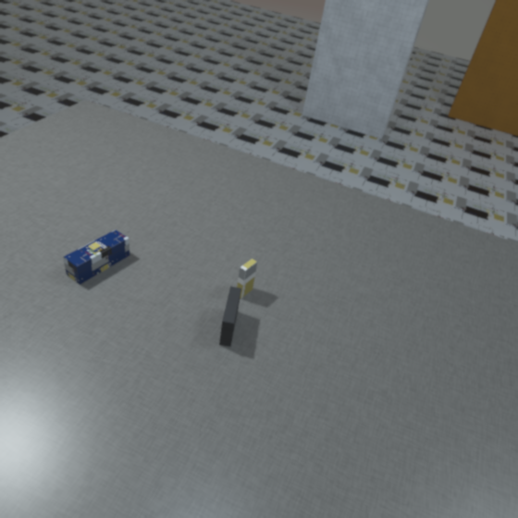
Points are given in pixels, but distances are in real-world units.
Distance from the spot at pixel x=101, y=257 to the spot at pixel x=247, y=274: 0.199 m
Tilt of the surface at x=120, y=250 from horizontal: 90 degrees
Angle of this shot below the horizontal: 40 degrees
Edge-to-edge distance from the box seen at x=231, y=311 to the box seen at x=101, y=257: 0.171 m
